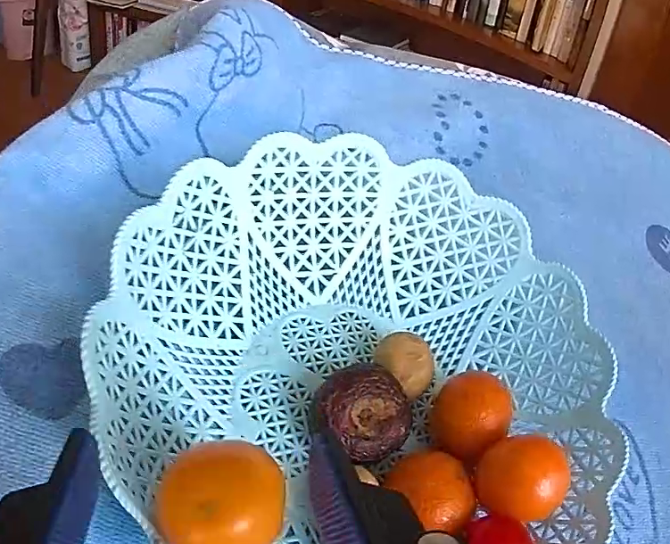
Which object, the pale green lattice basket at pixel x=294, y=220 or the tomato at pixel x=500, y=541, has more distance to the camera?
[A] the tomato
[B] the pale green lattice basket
[B] the pale green lattice basket
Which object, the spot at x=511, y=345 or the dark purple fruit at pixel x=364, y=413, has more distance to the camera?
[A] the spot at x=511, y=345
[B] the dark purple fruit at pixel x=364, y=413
[A] the spot at x=511, y=345
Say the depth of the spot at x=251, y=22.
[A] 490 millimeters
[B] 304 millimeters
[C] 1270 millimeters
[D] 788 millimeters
[B] 304 millimeters
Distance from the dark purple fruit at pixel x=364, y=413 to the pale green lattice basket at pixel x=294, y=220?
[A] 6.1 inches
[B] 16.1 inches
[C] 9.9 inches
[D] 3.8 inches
[D] 3.8 inches
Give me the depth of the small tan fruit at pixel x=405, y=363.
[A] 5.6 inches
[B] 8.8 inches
[B] 8.8 inches
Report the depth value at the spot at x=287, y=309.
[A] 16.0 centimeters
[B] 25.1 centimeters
[B] 25.1 centimeters
